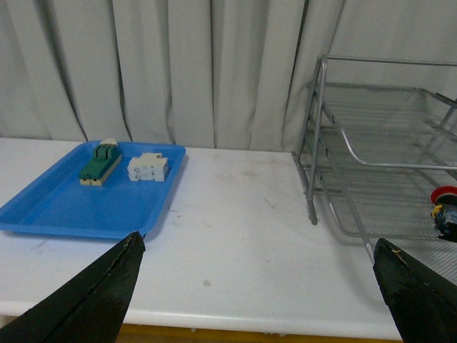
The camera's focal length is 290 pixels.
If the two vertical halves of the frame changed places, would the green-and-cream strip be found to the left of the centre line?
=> no
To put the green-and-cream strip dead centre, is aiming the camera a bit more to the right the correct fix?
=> no
